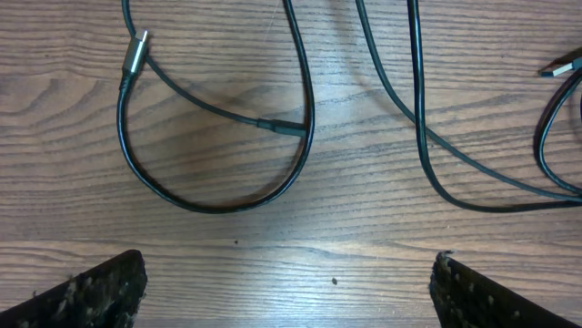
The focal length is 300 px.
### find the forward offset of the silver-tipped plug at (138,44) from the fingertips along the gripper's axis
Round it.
approx. 0.13 m

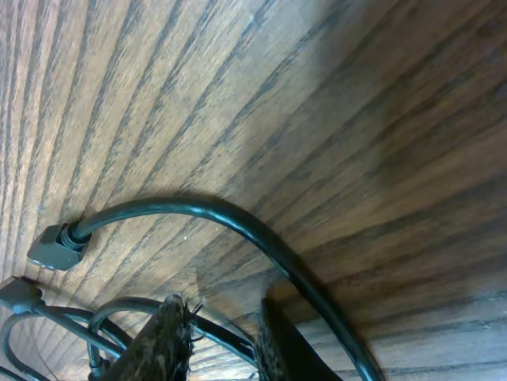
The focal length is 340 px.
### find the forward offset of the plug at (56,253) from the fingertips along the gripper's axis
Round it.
approx. 0.03 m

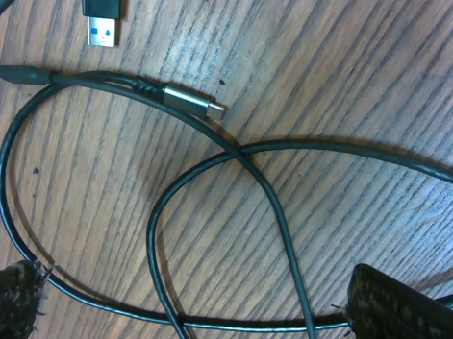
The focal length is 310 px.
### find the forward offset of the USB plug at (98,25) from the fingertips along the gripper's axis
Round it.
approx. 0.08 m

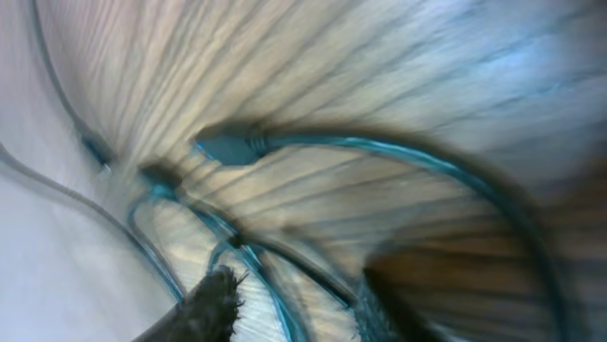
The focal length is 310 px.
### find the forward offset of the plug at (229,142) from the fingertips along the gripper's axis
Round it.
approx. 0.03 m

